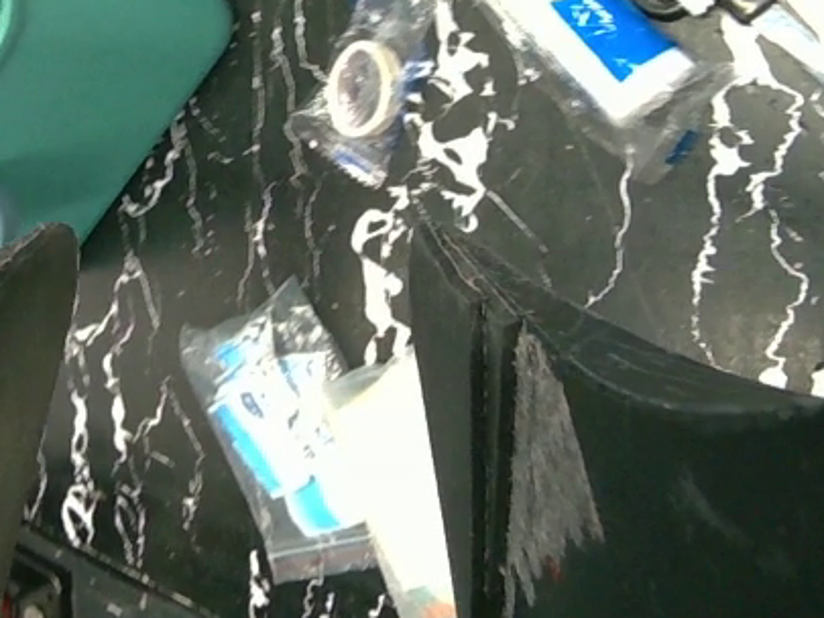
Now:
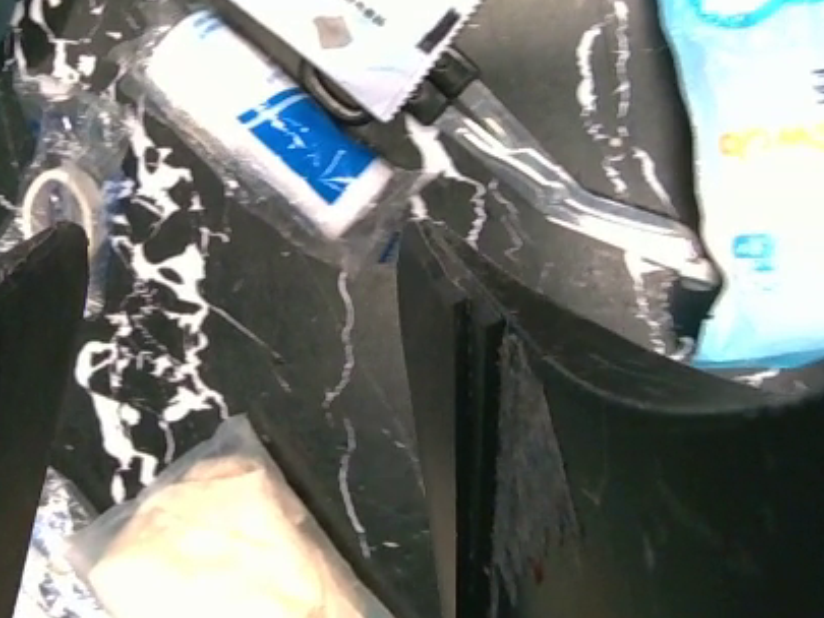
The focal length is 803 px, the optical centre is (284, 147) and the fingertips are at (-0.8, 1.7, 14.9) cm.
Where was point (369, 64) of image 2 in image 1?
out of view
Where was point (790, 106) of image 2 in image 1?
out of view
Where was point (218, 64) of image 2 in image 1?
out of view
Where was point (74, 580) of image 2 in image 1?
[317, 422]
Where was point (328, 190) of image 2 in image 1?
[620, 69]
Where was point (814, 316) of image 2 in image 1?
out of view
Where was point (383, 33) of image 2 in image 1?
out of view
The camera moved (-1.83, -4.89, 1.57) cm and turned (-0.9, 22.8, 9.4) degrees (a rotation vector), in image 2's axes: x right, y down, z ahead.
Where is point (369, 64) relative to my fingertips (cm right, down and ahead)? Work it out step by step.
In image 1: out of view, so can't triangulate
Depth by eye ~ 25.4 cm
Right of the camera = (x - centre x) * depth / focal length = (369 - 284) * 25.4 / 803 = 2.7 cm
Down from the camera = (y - centre y) * depth / focal length = (64 - 147) * 25.4 / 803 = -2.6 cm
Offset = (right, down, depth) - fingertips = (2.7, -2.6, 25.4) - (-0.8, 1.7, 14.9) = (3.5, -4.3, 10.5) cm
Would closing now pinch that exact spot? no
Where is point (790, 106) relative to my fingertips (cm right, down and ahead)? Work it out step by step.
In image 1: out of view, so can't triangulate
Depth by eye ~ 21.9 cm
Right of the camera ~ 14.0 cm
Down from the camera ~ -1.1 cm
Offset = (right, down, depth) - fingertips = (14.0, -1.1, 21.9) - (-0.8, 1.7, 14.9) = (14.8, -2.8, 7.0) cm
Would closing now pinch that exact spot? no
